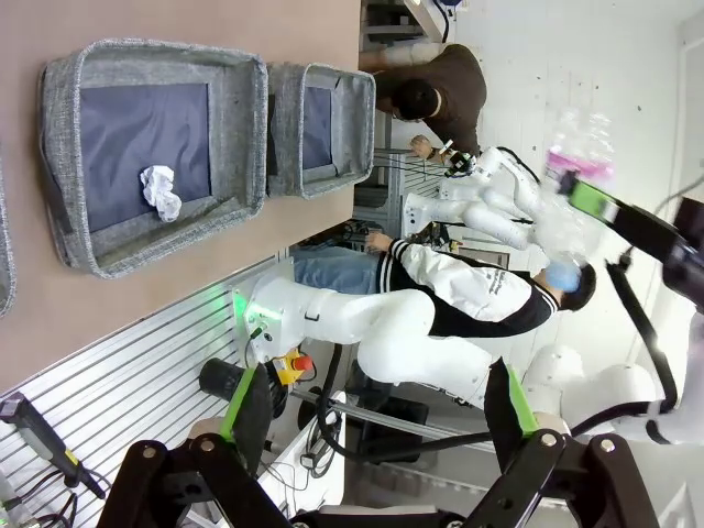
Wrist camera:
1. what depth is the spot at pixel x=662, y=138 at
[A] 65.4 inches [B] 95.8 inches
B
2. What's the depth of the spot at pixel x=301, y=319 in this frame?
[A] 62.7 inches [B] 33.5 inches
B
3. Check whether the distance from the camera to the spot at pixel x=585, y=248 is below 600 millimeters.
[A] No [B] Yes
B
